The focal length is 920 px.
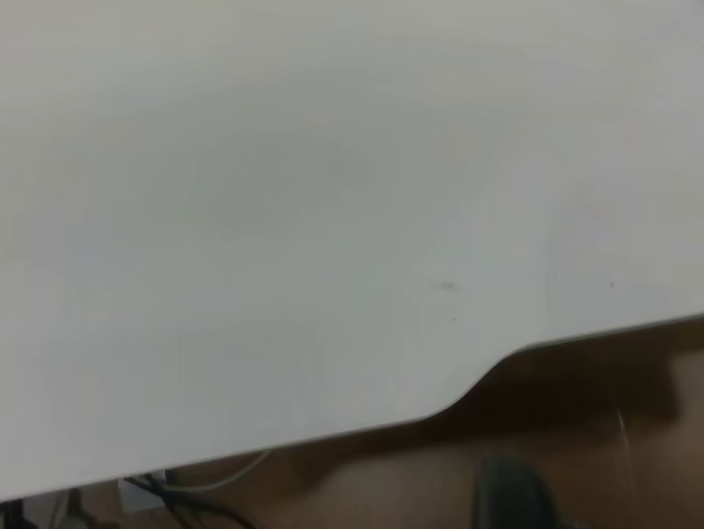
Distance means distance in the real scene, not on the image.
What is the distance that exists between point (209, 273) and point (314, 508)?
849mm

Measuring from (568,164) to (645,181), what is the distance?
0.127 ft

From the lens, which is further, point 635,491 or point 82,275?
point 635,491

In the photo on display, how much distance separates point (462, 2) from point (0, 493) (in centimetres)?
33.0

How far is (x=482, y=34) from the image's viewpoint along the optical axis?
0.484 metres

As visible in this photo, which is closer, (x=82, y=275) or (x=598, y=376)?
(x=82, y=275)

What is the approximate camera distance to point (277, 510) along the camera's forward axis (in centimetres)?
123.1

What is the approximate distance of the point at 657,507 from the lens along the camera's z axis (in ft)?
4.157

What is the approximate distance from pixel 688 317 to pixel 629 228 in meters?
0.052

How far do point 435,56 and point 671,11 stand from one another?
125 millimetres

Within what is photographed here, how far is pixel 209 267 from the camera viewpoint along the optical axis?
45.0 cm

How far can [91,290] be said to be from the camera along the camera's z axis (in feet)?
1.462

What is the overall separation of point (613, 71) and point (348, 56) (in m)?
0.135

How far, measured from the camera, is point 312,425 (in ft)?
1.417

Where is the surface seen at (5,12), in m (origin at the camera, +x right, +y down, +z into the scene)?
(-0.176, -0.127, 0.479)

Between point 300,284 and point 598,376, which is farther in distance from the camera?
point 598,376

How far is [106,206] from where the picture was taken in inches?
17.95

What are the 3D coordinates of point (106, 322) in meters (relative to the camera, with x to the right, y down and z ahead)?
(-0.117, 0.028, 0.442)

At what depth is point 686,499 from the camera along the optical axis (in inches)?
50.05

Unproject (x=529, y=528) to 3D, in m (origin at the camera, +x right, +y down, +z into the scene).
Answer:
(0.020, 0.029, 0.102)

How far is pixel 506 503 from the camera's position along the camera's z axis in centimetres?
10.9
